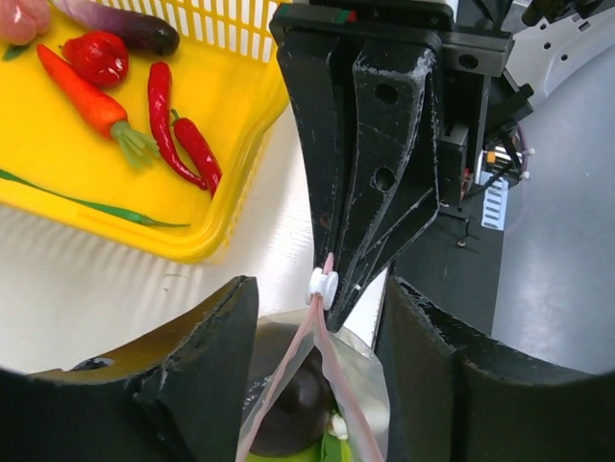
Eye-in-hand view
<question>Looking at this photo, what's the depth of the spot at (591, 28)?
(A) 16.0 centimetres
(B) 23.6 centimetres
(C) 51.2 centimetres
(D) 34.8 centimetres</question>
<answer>D</answer>
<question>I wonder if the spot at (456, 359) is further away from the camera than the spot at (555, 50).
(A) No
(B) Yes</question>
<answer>A</answer>
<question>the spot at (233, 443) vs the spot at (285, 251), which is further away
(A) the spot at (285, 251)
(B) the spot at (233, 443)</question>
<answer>A</answer>
